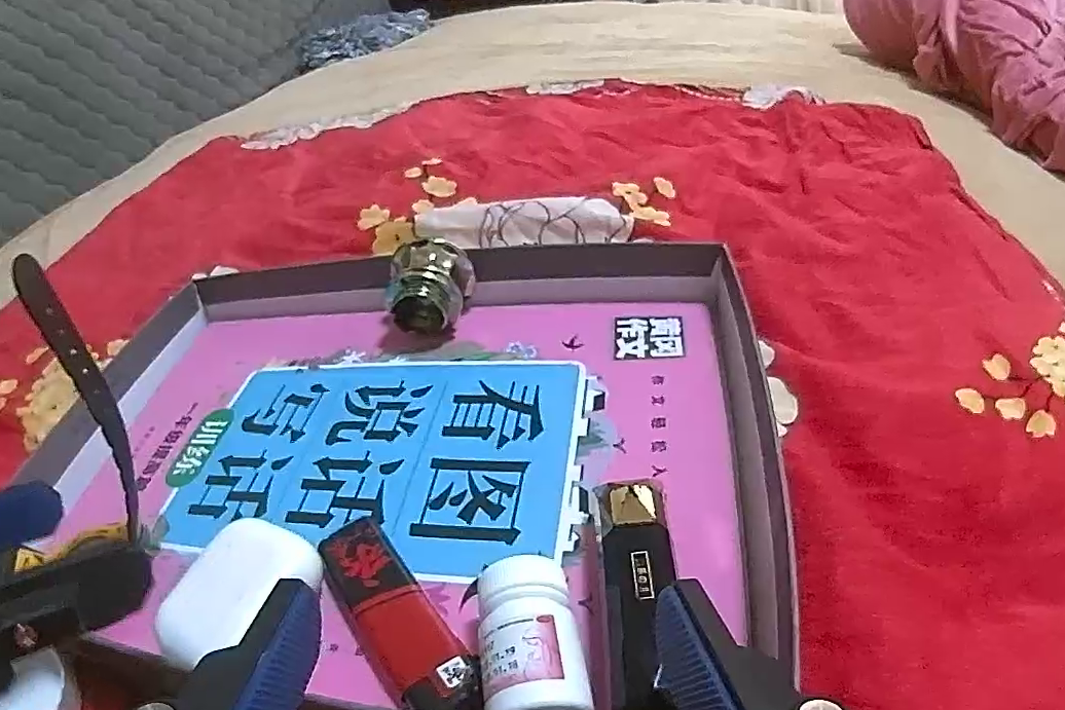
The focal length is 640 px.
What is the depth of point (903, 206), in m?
0.357
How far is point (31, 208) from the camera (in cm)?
69.1
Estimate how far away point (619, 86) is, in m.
0.619
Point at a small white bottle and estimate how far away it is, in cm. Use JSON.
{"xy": [536, 677], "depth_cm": 14.3}
